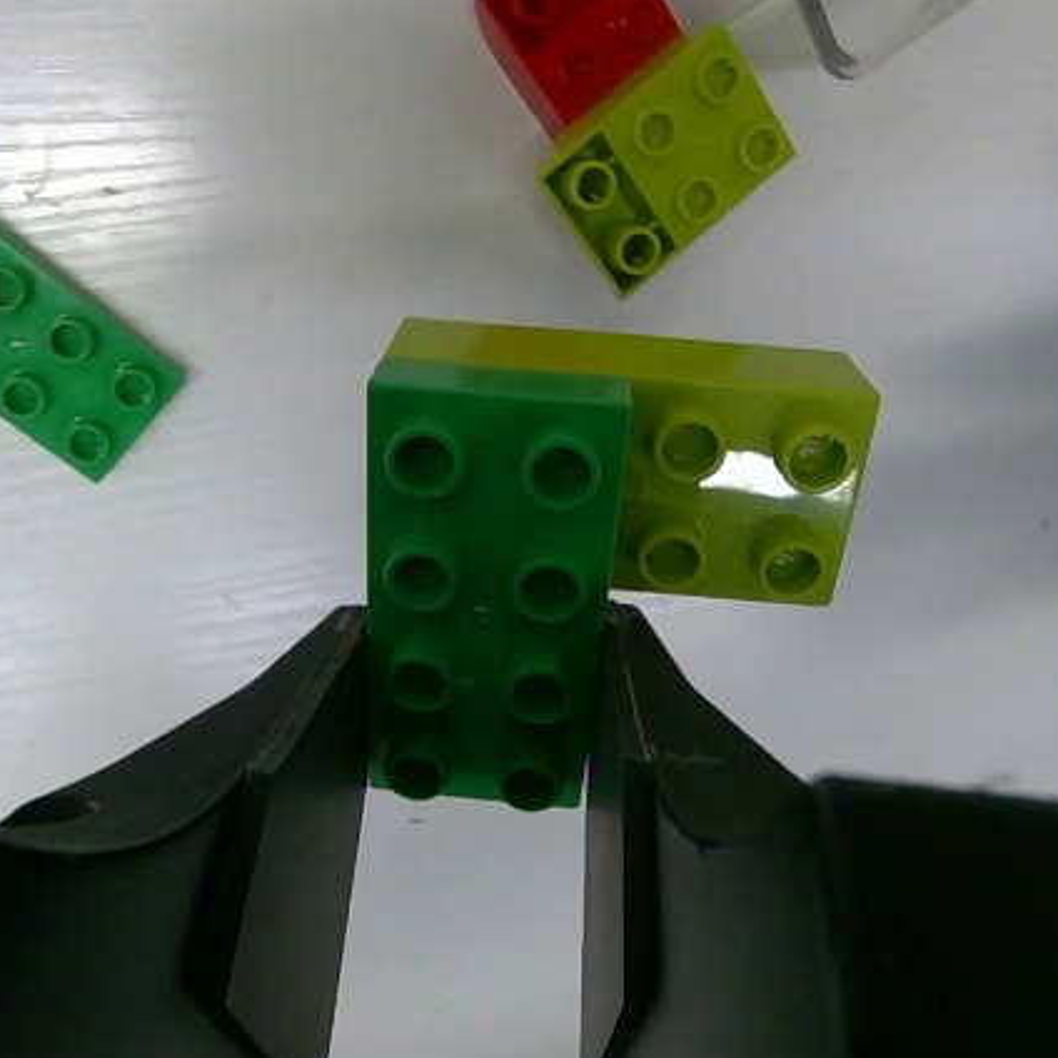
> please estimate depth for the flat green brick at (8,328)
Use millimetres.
203 mm.
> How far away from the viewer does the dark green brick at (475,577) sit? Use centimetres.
12.5 cm.
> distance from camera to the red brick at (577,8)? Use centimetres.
19.9 cm.
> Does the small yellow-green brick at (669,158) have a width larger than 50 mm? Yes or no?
No.
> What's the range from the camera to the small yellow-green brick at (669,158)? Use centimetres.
19.4 cm.
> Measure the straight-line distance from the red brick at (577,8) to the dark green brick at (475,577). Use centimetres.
13.6 cm.
